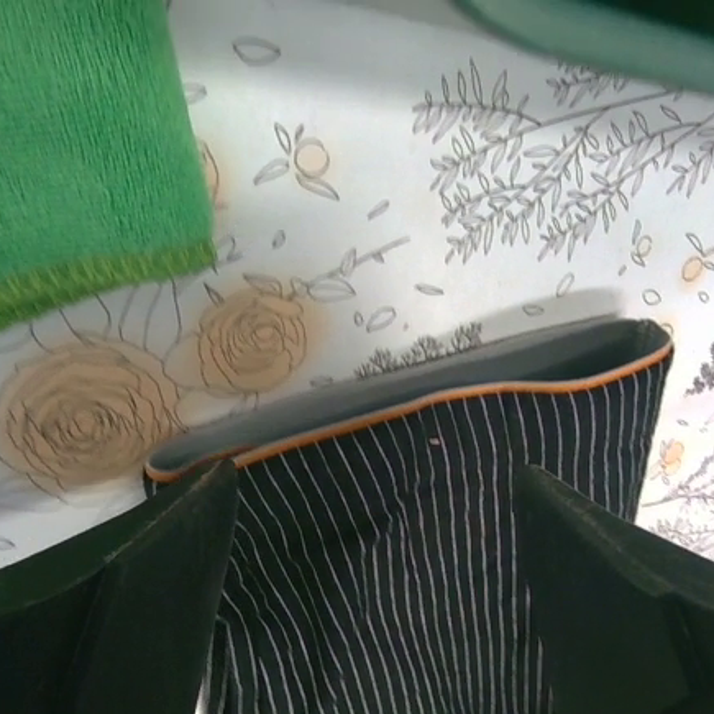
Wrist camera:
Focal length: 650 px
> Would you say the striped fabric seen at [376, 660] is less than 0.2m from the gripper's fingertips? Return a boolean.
true
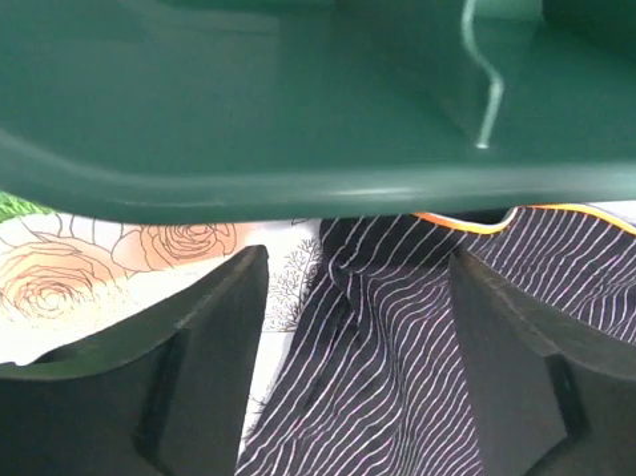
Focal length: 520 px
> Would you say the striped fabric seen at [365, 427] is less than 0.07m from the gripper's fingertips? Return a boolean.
false
